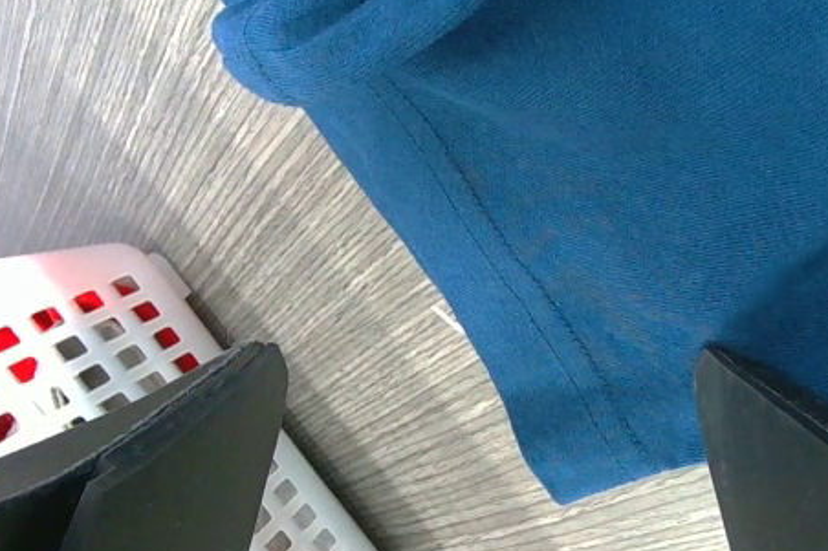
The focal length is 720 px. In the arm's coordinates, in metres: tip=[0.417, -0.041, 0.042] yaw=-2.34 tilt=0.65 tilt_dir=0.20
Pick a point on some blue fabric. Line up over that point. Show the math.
Blue fabric: at (673, 94)
Spot straight below the gripper: (540, 312)
Gap right in the image ≈ 0.026 m
Gap up in the image ≈ 0.056 m
Image right, in the arm's axes = (cos(yaw), sin(yaw)) = (cos(-2.34), sin(-2.34)) = (-0.696, -0.718)
Image up, in the arm's axes = (-sin(yaw), cos(yaw)) = (0.718, -0.696)
Move = gap right × image right + gap up × image up = 0.026 × (-0.696, -0.718) + 0.056 × (0.718, -0.696) = (0.022, -0.058) m
Target = tip + move = (0.417, -0.041) + (0.022, -0.058) = (0.439, -0.099) m
Distance to move = √(0.022² + (-0.058)²) = 0.062 m
Lined up before moving (within 0.02 m)? 0.062 ≥ 0.02, so no
